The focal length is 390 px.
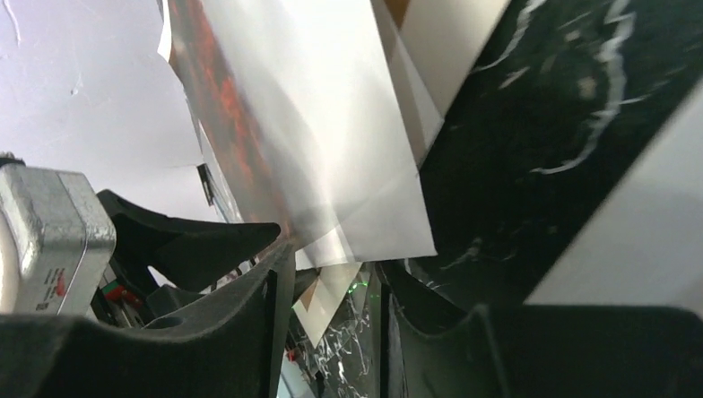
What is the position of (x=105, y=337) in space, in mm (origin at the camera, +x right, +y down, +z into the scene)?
(-25, 14, 38)

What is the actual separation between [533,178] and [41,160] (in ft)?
2.04

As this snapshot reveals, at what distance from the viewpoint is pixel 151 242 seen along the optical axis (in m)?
0.21

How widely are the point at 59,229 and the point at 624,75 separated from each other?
0.489ft

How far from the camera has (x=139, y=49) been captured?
487mm

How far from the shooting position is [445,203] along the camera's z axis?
0.390ft

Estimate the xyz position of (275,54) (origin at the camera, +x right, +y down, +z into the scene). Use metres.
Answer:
(-0.036, -0.069, 0.184)

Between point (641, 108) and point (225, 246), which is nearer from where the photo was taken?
point (641, 108)

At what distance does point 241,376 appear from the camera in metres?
0.07

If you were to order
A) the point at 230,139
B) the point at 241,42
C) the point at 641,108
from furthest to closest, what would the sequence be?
1. the point at 230,139
2. the point at 241,42
3. the point at 641,108

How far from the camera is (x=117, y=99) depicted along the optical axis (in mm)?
512

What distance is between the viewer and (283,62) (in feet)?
0.59

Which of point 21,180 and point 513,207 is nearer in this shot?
point 513,207

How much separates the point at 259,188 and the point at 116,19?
31.4 centimetres

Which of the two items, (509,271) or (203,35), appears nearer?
(509,271)

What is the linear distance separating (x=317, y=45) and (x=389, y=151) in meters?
0.05

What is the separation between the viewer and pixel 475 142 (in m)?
0.10

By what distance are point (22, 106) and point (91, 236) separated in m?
0.47

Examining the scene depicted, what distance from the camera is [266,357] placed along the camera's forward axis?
0.10 meters

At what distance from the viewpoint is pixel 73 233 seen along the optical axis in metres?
0.12

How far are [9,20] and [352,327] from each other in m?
0.48

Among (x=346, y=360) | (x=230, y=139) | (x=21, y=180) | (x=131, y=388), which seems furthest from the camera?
(x=230, y=139)

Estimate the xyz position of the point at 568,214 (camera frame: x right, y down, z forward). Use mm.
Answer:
(47, 3, 84)
